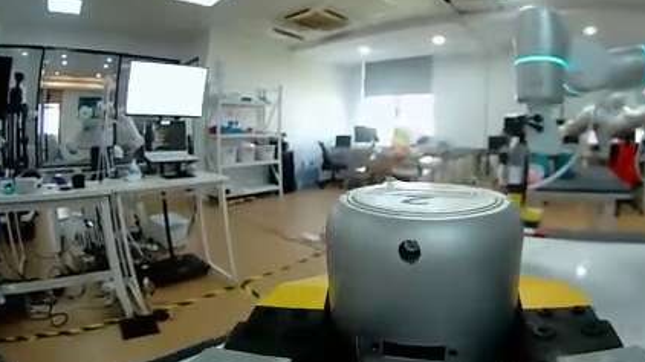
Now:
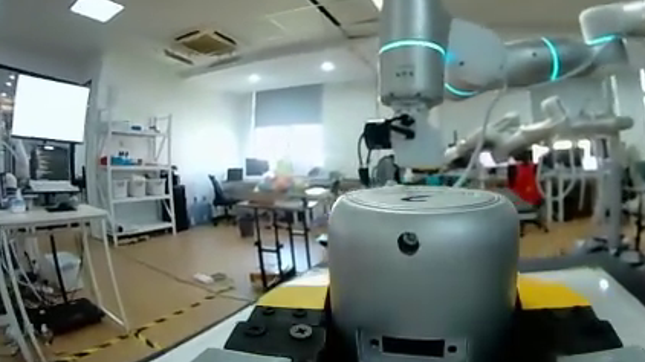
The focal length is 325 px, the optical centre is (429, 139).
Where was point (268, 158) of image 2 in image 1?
[376, 125]
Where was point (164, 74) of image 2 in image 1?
[273, 48]
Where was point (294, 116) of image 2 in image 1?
[404, 87]
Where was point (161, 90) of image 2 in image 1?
[270, 64]
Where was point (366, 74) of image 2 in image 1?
[476, 47]
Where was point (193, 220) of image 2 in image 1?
[300, 183]
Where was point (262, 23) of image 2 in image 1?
[372, 1]
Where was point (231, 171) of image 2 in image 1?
[340, 138]
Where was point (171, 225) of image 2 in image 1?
[278, 187]
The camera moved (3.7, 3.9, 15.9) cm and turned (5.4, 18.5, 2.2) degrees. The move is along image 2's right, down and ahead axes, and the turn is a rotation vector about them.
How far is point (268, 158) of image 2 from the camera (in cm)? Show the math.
In image 1: (376, 125)
Lens distortion: too large to triangulate
Depth ≈ 504.5 cm
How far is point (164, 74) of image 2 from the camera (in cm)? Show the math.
In image 1: (273, 48)
Lens distortion: too large to triangulate
Depth ≈ 377.3 cm
